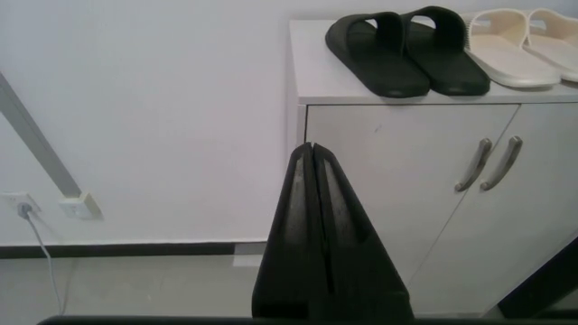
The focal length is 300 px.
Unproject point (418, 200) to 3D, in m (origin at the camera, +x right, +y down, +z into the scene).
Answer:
(0.172, 0.045, 0.383)

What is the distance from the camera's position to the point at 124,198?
700mm

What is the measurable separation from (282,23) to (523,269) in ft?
1.996

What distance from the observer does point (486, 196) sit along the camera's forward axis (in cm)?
38.7

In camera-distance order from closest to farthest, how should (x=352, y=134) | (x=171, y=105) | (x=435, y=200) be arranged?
(x=352, y=134)
(x=435, y=200)
(x=171, y=105)

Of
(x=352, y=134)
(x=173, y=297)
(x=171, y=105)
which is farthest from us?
(x=173, y=297)

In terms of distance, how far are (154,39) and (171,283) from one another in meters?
0.629

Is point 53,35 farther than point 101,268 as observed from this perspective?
No

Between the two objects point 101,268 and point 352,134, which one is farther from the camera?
point 101,268

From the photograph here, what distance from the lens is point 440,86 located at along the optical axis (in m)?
0.278

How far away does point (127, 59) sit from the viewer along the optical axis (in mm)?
488

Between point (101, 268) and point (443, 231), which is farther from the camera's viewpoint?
point (101, 268)

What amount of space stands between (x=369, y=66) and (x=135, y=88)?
0.421 meters

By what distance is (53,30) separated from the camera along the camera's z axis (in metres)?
0.455

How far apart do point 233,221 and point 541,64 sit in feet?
2.205

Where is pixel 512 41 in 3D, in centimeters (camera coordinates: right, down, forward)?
(27.3, -15.2, 35.1)

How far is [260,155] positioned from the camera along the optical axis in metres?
0.629

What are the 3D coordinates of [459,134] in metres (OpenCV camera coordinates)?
(0.184, -0.035, 0.311)

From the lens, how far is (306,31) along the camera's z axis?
40.5 cm

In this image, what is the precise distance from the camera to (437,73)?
28.8 cm

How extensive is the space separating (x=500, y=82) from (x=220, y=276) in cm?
76.6

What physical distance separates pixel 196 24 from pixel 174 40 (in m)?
0.045

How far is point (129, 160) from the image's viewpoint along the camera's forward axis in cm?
62.4
